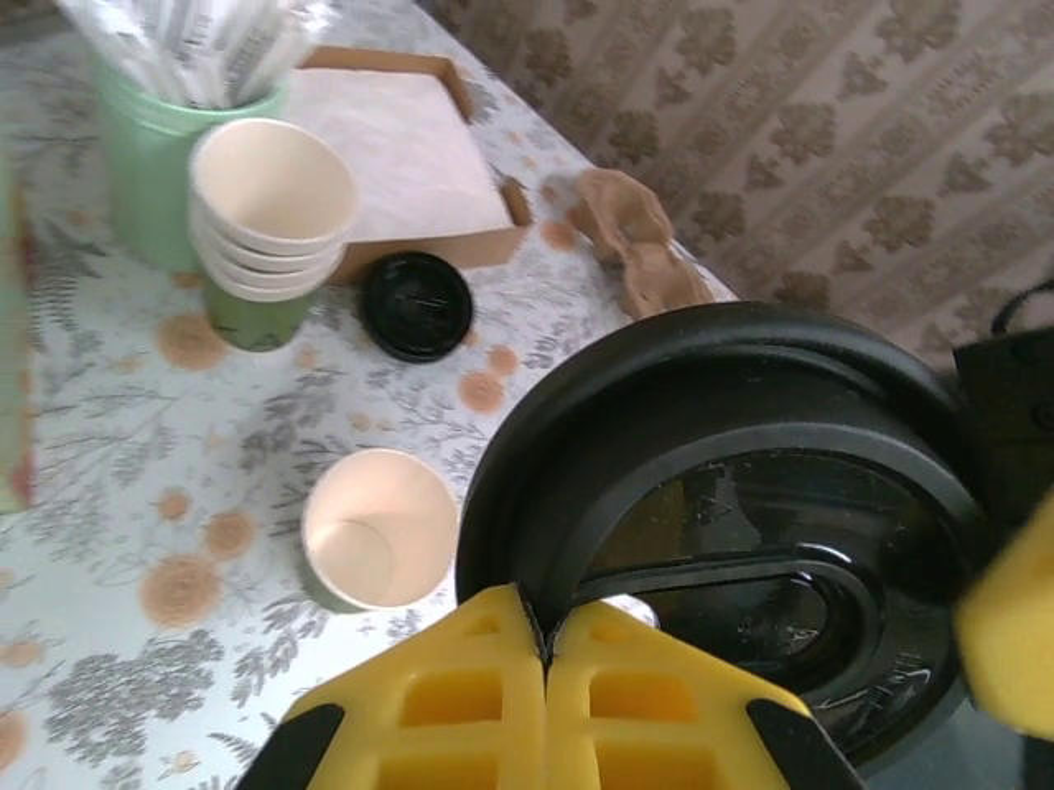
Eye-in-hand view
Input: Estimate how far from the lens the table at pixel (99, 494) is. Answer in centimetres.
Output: 39 centimetres
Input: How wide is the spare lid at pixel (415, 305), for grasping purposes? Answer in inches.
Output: 4 inches
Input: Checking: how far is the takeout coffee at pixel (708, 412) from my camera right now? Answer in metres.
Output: 0.08 metres
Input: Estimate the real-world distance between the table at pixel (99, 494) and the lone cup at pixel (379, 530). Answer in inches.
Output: 7 inches
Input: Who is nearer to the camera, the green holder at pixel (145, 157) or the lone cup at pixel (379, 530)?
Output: the green holder
